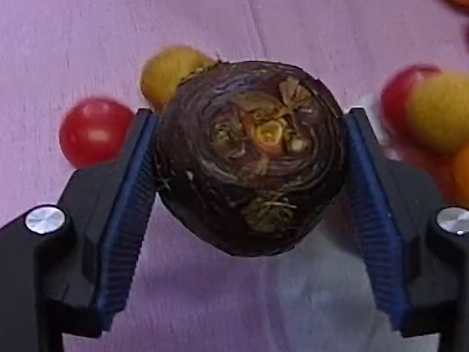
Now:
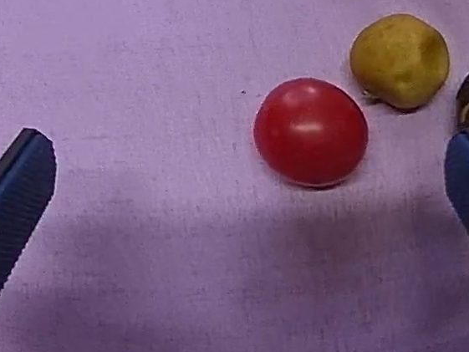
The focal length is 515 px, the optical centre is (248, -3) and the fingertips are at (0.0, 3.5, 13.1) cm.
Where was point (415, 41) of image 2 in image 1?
[184, 67]
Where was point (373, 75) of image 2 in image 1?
[153, 93]
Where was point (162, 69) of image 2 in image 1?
out of view
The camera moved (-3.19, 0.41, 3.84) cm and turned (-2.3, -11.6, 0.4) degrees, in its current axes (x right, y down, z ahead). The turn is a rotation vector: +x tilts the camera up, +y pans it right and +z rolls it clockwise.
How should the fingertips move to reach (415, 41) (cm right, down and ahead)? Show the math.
Same point in image 1: (184, 67)
Lens distortion: small
Corrected for the turn = (184, 67) rotated by (2.3, 11.6, -0.4) degrees = (289, 46)
Disparity in x = 289 − 415 = -126 px
Pixels from centre = 289 − 248 = 41 px
Depth = (focal length × move right − pixels from centre × move ahead) ÷ disparity = (515 × (-3.19) − 41 × 3.84) ÷ (-126) = (-1642.85 − 157.44) ÷ (-126) = -1800.29 ÷ (-126) = 14.3 cm
Right of the camera ≈ 4.8 cm
Down from the camera ≈ 1.3 cm
Offset = (right, down, depth) − fingertips = (4.8, 1.3, 14.3) − (0.0, 3.5, 13.1) = (4.8, -2.2, 1.2) cm
Between the fingers? no
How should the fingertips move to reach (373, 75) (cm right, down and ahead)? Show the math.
Same point in image 1: (153, 93)
Lens distortion: small
Corrected for the turn = (153, 93) rotated by (2.3, 11.6, -0.4) degrees = (259, 71)
Disparity in x = 259 − 373 = -114 px
Pixels from centre = 259 − 248 = 11 px
Depth = (focal length × move right − pixels from centre × move ahead) ÷ disparity = (515 × (-3.19) − 11 × 3.84) ÷ (-114) = (-1642.85 − 42.24) ÷ (-114) = -1685.09 ÷ (-114) = 14.8 cm
Right of the camera ≈ 3.7 cm
Down from the camera ≈ 2.3 cm
Offset = (right, down, depth) − fingertips = (3.7, 2.3, 14.8) − (0.0, 3.5, 13.1) = (3.7, -1.2, 1.7) cm
Between the fingers? no
